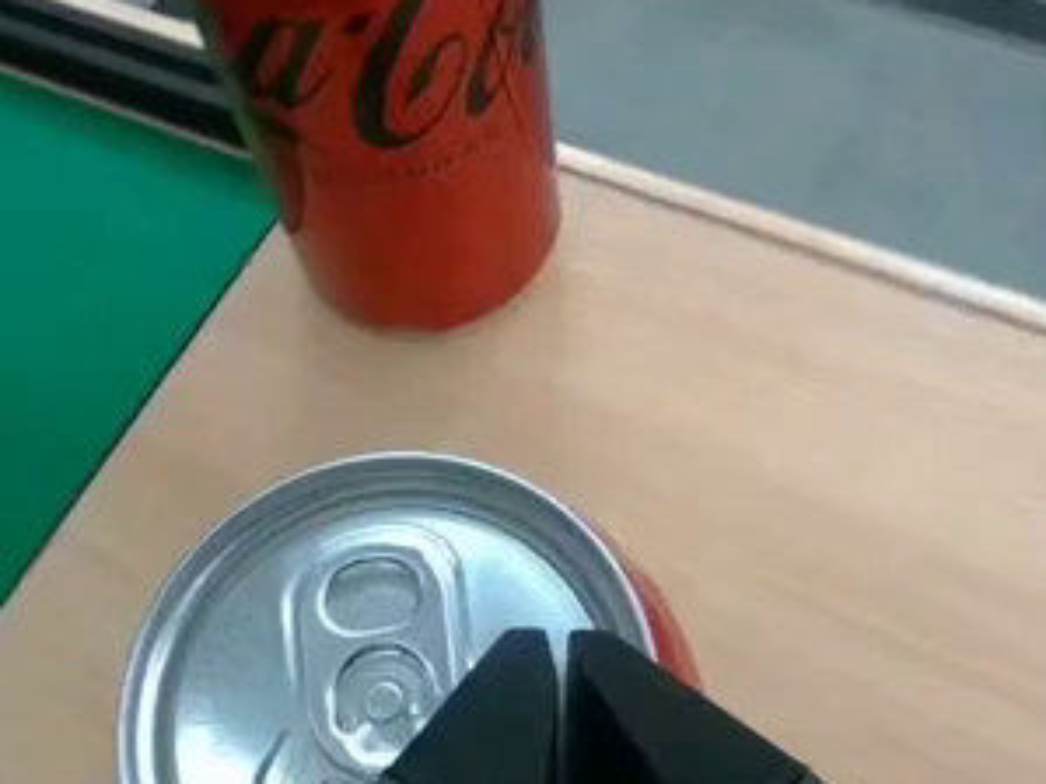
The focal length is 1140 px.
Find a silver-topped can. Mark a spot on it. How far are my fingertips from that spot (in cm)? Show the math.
Where the fingertips would meet: at (579, 692), depth: about 10.9 cm
Silver-topped can: at (348, 593), depth: about 12.4 cm
Forward = object depth - fingertip depth = 12.4 - 10.9 = 1.5 cm
Right of the fingertips: about -2.4 cm
Down from the fingertips: about -0.8 cm
Distance = sqrt(forward^2 + right^2 + down^2) = sqrt(1.5^2 + (-2.4)^2 + (-0.8)^2) = 2.9 cm
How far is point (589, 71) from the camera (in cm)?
144.0
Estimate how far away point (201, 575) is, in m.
0.128
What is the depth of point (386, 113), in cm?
20.4
